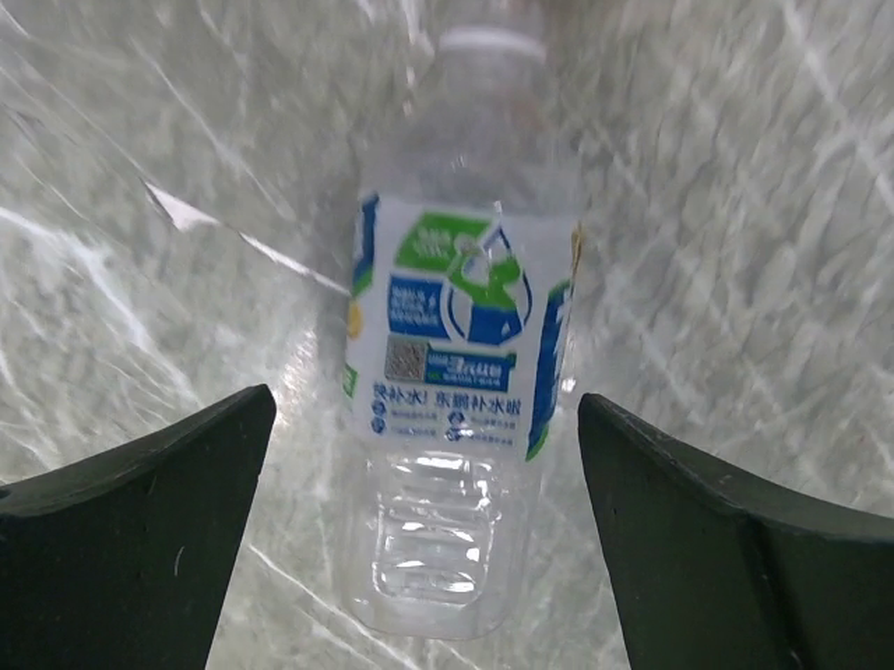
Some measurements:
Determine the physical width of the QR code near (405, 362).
1.1 centimeters
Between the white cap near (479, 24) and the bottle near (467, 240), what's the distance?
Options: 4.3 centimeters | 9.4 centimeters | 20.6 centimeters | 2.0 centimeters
9.4 centimeters
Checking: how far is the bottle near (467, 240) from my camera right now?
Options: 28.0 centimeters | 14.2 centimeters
14.2 centimeters
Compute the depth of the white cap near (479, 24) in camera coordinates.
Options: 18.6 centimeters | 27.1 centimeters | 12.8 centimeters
18.6 centimeters
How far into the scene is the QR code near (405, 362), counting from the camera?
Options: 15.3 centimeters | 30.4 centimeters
15.3 centimeters
